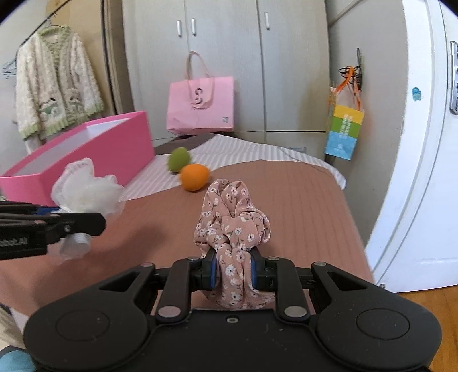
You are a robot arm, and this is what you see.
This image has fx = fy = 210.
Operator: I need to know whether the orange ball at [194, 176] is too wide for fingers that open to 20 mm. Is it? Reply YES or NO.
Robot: YES
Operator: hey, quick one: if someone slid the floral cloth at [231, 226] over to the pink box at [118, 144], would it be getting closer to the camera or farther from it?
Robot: Farther
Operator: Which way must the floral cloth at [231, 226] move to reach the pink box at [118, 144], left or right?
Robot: Left
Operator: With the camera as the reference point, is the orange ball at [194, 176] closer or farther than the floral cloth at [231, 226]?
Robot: Farther
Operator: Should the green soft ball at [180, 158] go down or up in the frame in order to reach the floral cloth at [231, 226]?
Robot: Down
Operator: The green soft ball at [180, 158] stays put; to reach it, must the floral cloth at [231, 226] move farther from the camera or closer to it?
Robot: Farther
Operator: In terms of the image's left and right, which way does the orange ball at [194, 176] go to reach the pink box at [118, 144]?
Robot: Left
